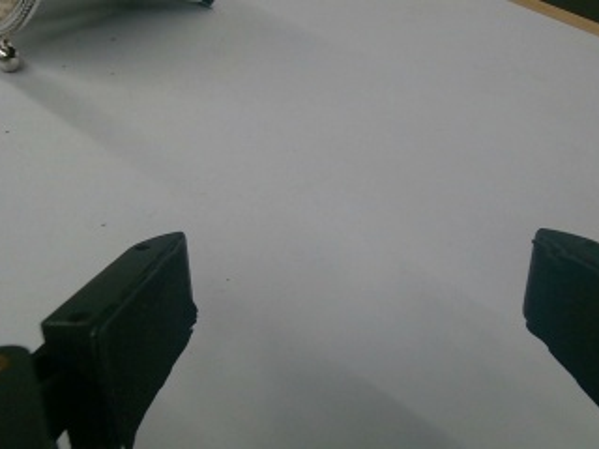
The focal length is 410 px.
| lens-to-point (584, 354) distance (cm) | 7 |
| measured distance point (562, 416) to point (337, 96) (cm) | 18 |
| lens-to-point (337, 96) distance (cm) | 22 |
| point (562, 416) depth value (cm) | 13 |
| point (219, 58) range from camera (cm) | 23 |
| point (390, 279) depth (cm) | 16 |
